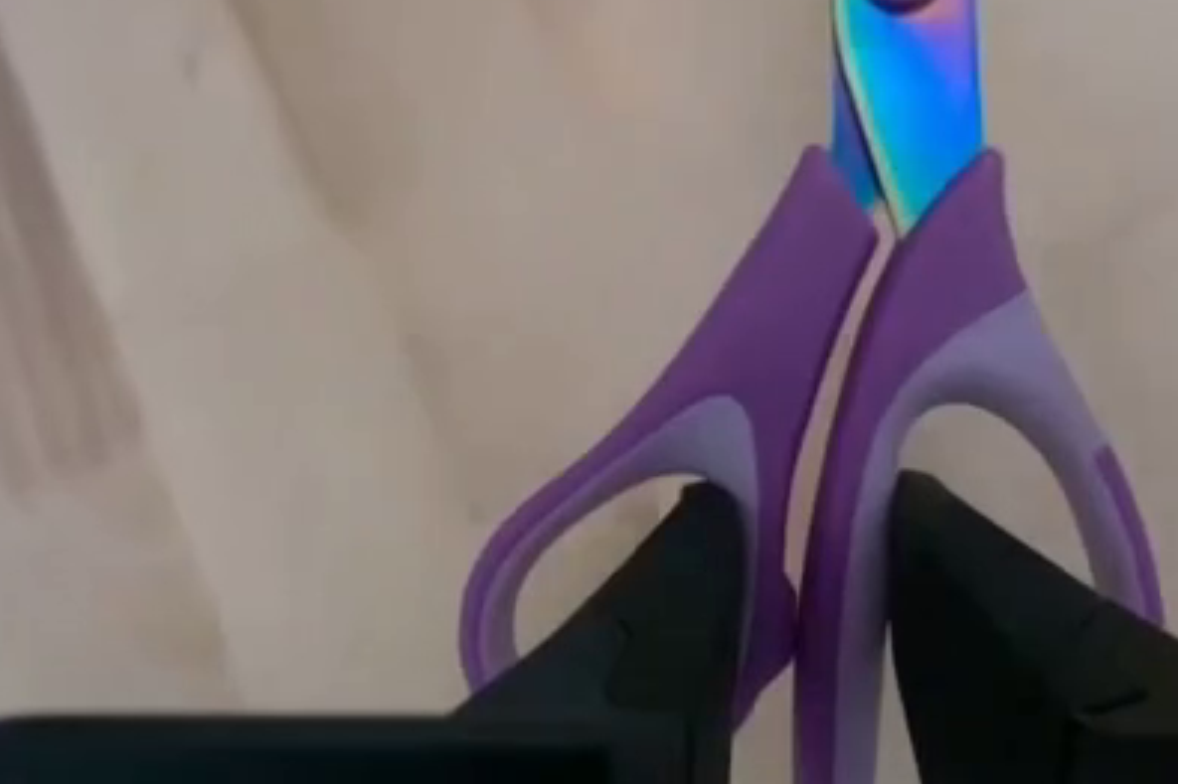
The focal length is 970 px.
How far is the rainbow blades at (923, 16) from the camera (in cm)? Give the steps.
Physical span ~ 1.4 cm
Edge pixels: (837, 23), (977, 13)
Span in pixels = sqrt((977 - 837)**2 + (23 - 13)**2) = 140 px
Distance = focal length * physical span / span in pixels = 970 * 1.4 / 140 = 9.7 cm
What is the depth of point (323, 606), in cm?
16.4
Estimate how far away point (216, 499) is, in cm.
16.9
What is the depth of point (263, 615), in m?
0.164
